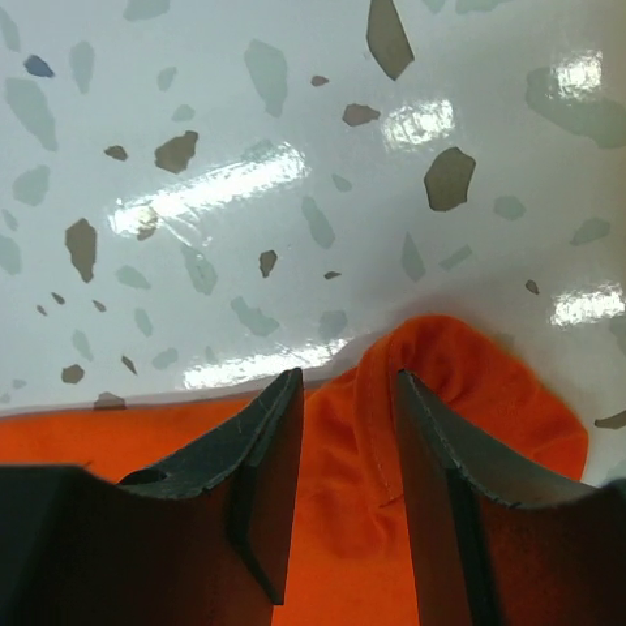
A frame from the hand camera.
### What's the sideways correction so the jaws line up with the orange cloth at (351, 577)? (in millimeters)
Right 1 mm.

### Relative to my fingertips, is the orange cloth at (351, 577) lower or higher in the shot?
Lower.

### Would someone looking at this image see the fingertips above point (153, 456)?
Yes.

